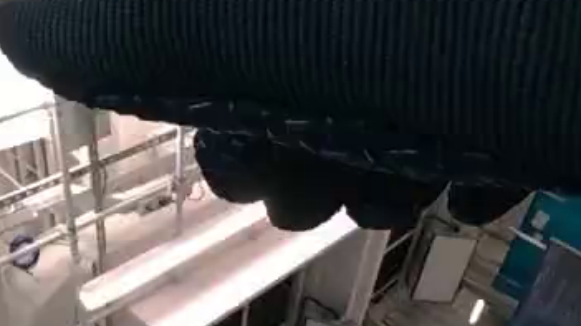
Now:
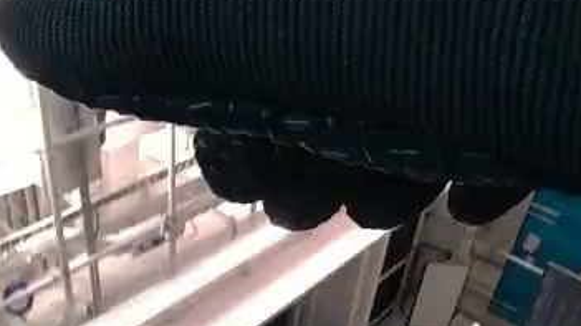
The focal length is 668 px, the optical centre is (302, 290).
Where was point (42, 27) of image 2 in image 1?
on the gripper
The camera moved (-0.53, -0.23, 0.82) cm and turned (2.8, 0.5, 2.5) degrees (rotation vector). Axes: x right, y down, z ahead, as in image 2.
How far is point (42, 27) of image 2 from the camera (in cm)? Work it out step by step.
In image 1: it moves with the camera, so can't triangulate
Depth by eye ~ 8.1 cm
